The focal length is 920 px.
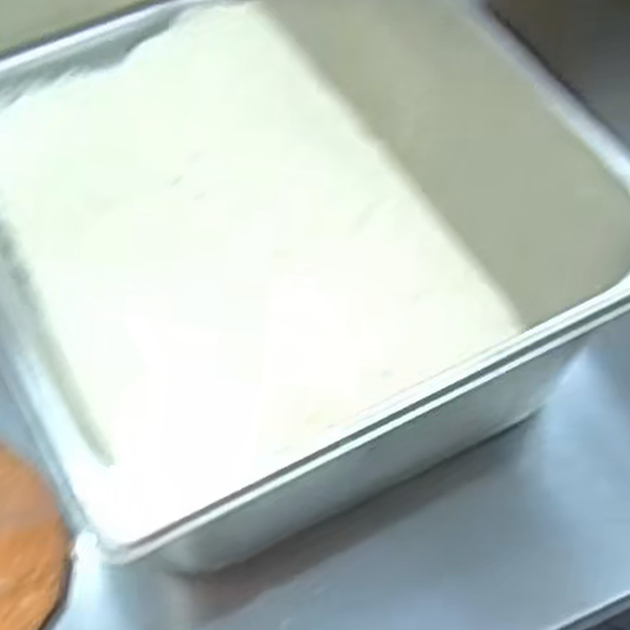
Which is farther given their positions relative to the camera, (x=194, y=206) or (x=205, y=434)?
(x=194, y=206)

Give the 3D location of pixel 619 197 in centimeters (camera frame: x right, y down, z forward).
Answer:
(15.3, -5.8, 49.1)

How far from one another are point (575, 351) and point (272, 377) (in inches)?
7.39

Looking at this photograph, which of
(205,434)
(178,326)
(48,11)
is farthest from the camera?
(48,11)

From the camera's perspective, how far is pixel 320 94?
71.6 cm

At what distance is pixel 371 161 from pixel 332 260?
0.274ft

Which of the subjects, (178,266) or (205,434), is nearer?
(205,434)

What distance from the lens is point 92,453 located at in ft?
1.751

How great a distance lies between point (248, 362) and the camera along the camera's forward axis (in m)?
0.603

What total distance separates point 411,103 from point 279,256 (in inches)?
5.20

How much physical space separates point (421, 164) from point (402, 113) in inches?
1.46

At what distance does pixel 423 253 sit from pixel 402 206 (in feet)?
0.133

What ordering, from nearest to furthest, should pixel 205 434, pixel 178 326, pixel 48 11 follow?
pixel 205 434
pixel 178 326
pixel 48 11

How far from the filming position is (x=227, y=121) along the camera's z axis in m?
0.717

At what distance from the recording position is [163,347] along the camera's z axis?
60.6 cm

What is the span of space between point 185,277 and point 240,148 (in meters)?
0.121

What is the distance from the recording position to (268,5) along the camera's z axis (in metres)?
0.760

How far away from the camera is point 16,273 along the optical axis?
24.46 inches

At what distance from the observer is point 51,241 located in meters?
0.647

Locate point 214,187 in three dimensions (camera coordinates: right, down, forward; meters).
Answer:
(-0.074, -0.092, 0.681)

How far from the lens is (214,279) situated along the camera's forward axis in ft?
2.081

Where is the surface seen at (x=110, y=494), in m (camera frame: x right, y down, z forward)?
(-0.116, 0.101, 0.508)

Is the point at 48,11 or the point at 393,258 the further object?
the point at 48,11
